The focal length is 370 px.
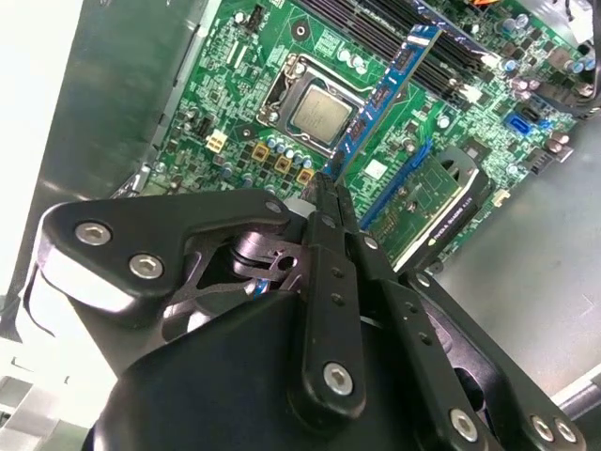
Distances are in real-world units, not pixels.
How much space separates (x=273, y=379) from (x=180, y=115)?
230 millimetres

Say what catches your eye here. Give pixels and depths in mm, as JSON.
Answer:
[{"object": "low expansion card", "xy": [439, 202], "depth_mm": 213}]

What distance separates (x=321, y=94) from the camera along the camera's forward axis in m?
0.244

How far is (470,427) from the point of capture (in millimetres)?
68

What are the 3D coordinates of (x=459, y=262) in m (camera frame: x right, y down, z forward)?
(0.131, 0.033, 0.302)

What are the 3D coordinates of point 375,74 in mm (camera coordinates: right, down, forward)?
(50, -97, 242)

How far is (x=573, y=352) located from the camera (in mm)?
179

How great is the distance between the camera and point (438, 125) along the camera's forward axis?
258 millimetres

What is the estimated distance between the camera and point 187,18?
0.207m

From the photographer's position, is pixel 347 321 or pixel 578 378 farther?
pixel 578 378

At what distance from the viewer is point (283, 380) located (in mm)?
69

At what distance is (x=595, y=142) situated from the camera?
9.35 inches

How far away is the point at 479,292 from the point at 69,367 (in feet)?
0.865

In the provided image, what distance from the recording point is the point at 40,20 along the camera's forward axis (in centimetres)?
10.3

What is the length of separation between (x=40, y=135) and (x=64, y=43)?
1.24 inches

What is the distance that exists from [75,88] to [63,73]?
1.2cm

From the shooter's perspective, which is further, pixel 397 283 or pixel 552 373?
pixel 552 373

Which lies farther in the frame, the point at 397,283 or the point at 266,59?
the point at 266,59
